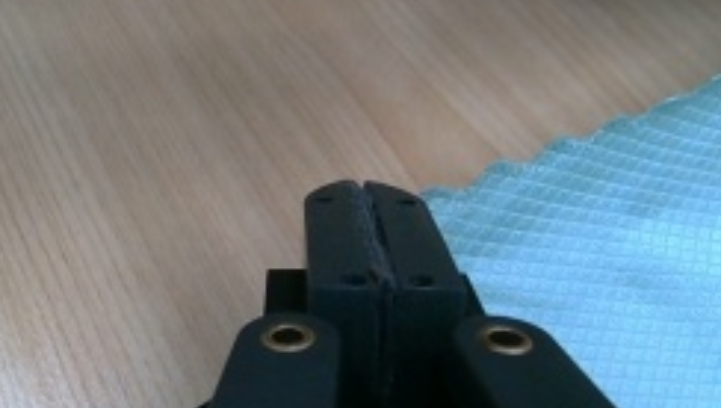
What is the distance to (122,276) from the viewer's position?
0.417 ft

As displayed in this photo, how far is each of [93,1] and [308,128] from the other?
70 millimetres

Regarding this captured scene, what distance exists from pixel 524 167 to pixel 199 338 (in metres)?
0.082

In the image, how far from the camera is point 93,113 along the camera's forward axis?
0.148m

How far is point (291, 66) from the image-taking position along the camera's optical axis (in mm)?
165

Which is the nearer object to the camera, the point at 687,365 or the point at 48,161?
the point at 687,365

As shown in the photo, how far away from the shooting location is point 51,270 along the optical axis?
0.126 metres

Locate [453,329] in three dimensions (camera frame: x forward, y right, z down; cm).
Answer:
(7.9, 1.1, 1.5)

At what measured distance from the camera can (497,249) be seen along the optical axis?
0.426ft

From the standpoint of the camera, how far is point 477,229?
0.133m

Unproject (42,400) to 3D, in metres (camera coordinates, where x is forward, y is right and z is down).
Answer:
(0.112, -0.058, 0.036)

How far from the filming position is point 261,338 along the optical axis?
0.071 meters

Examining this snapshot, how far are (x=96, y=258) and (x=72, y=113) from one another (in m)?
0.040

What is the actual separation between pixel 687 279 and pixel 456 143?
0.190ft

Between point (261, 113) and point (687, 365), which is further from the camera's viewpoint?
point (261, 113)

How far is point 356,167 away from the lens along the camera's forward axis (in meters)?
0.151

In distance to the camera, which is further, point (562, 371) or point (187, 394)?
point (187, 394)

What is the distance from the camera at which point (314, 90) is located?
0.162 metres

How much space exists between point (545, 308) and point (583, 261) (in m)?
0.015

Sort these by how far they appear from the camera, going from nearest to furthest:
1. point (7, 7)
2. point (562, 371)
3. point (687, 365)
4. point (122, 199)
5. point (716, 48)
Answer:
point (562, 371) < point (687, 365) < point (122, 199) < point (7, 7) < point (716, 48)

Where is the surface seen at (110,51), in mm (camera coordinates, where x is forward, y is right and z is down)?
(159, -63, -39)

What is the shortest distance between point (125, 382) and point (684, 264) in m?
0.109

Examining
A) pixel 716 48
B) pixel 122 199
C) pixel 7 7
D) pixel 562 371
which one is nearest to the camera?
pixel 562 371
